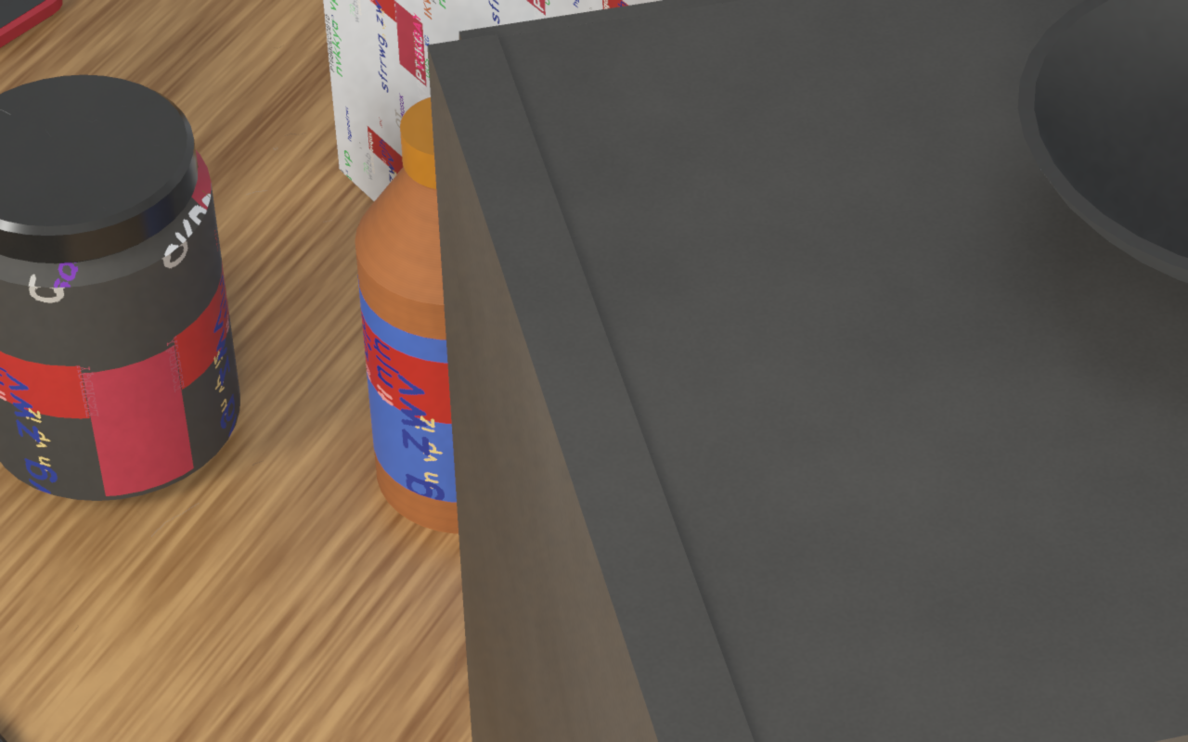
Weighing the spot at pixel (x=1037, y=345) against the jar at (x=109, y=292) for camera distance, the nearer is the spot at pixel (x=1037, y=345).
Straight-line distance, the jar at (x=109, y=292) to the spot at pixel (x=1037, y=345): 0.421m.
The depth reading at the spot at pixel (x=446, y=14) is 0.904m.
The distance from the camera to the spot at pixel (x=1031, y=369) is 0.485m.
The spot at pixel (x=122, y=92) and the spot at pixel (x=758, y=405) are 0.445m apart.
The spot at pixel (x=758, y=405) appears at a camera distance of 0.479m.
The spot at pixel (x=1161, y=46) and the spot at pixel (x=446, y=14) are 0.405m apart.
